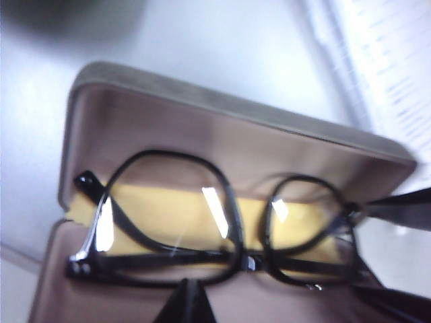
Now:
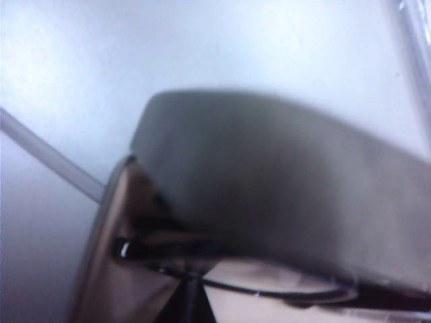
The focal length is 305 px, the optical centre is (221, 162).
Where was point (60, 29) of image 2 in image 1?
[36, 113]
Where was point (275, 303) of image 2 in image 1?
out of view
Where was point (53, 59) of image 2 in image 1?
[29, 135]
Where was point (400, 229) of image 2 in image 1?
hidden
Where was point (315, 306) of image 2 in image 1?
out of view
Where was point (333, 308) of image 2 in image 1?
out of view
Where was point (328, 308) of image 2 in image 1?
out of view
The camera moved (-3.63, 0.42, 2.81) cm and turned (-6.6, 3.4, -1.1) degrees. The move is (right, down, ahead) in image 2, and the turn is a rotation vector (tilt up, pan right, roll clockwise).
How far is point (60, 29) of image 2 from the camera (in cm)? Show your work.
In image 1: (36, 113)
Lens distortion: small
Without the rotation = (36, 113) rotated by (6.6, -3.4, 1.1) degrees = (6, 69)
Disparity in x = 6 - 60 = -54 px
Pixels from centre = 6 - 221 = -215 px
Depth = (focal length · move right - pixels from centre · move ahead) / disparity = (305 · (-3.63) - (-215) · 2.81) / (-54) = (-1107.15 - (-604.15)) / (-54) = -503 / (-54) = 9.3 cm
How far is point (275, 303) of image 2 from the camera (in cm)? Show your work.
In image 1: out of view, so can't triangulate
Depth ≈ 13.9 cm
